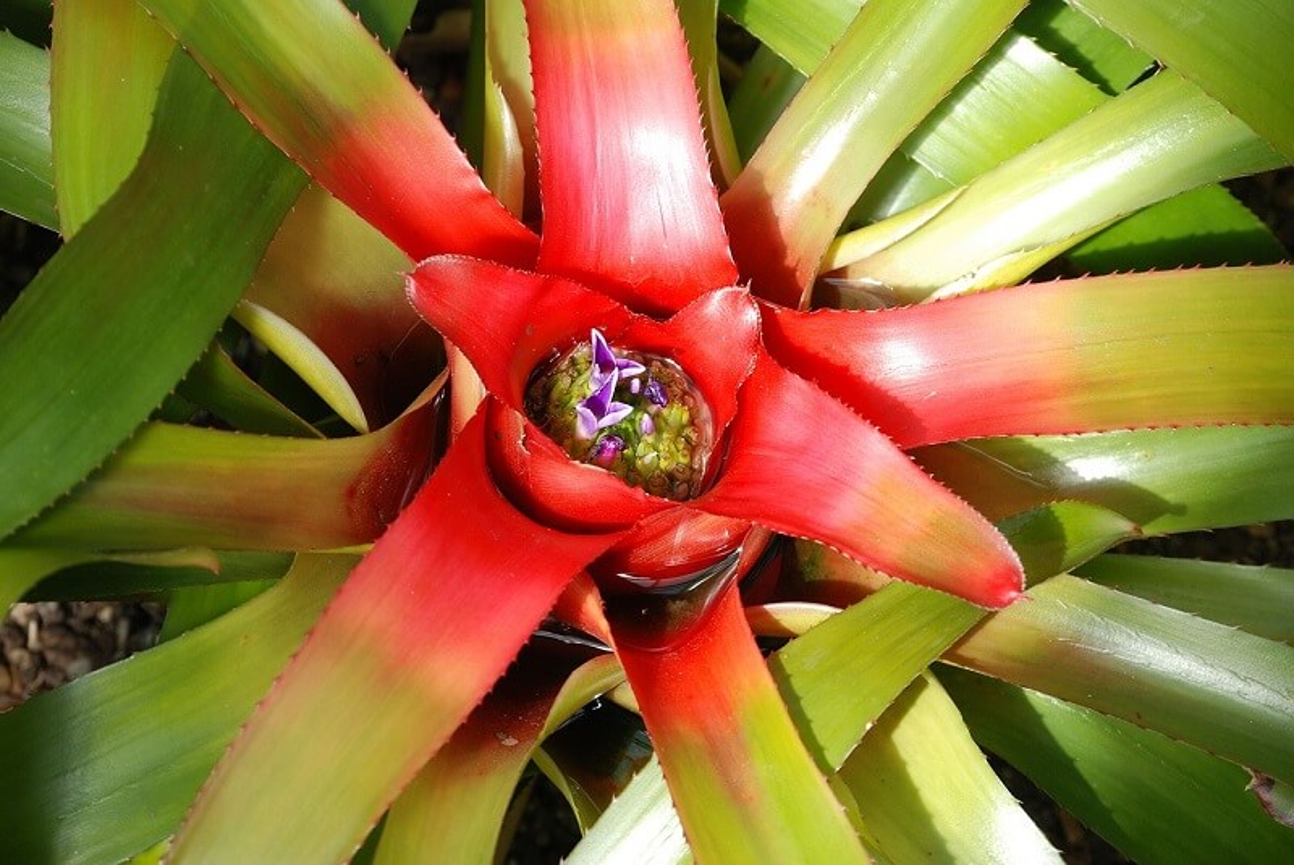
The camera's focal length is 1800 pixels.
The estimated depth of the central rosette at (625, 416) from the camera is eighteen inches.
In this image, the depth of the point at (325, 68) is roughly nineteen inches.
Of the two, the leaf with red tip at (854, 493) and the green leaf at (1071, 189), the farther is the green leaf.
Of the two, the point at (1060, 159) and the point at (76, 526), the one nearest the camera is the point at (76, 526).
